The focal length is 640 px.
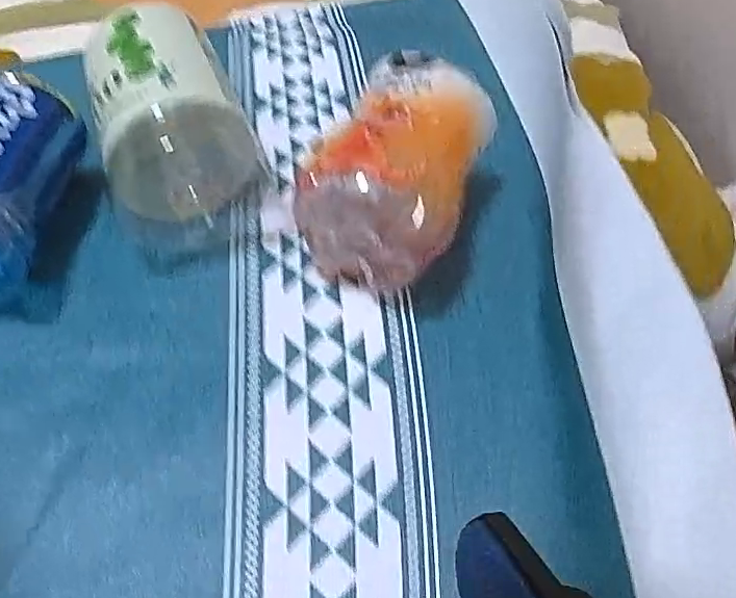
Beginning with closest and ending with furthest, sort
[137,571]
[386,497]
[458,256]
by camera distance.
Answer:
[137,571] → [386,497] → [458,256]

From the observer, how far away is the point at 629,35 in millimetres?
851

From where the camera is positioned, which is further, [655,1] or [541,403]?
[655,1]

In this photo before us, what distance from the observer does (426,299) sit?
250 millimetres

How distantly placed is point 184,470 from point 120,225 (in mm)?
114

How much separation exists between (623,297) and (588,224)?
0.030 meters

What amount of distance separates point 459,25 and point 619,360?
0.242 m

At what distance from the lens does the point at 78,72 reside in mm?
320

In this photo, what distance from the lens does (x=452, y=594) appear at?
0.624ft

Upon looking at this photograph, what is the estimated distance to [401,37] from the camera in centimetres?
34.4

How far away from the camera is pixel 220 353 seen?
0.230 meters

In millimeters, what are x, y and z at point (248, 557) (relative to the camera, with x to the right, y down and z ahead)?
(-35, 82, 190)

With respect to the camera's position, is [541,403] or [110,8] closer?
[541,403]

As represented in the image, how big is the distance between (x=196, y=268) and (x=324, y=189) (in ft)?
0.222

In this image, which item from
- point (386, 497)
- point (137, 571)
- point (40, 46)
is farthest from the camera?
point (40, 46)

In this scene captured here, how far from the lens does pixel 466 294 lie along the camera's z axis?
0.253m

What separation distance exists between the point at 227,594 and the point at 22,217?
152 mm

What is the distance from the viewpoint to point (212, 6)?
65.9cm

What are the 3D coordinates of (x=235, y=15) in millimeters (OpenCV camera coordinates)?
(-129, -313, 650)

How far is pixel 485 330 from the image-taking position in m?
0.244

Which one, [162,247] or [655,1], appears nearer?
[162,247]

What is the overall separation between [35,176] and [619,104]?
0.448 metres

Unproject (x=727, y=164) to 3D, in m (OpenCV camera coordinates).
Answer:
(0.465, -0.170, 0.715)
